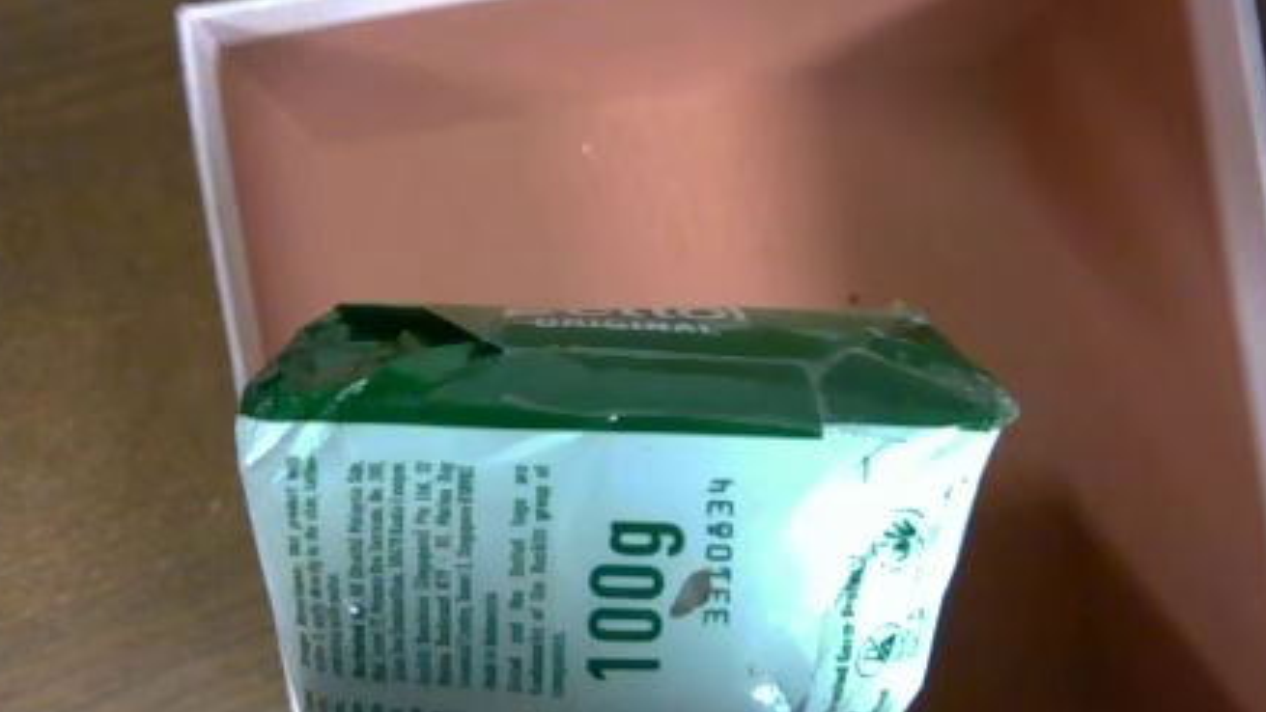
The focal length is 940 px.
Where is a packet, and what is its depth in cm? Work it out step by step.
Location: (609, 507)
Edges: (273, 613), (937, 613)
Size in the image = 937 - 273 = 664 px
True size ≈ 4.7 cm
Distance = focal length × true size / size in the image = 940 × 4.7 / 664 = 6.7 cm
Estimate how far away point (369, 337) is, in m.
0.07
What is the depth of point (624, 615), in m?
0.07
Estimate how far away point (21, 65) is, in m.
0.25
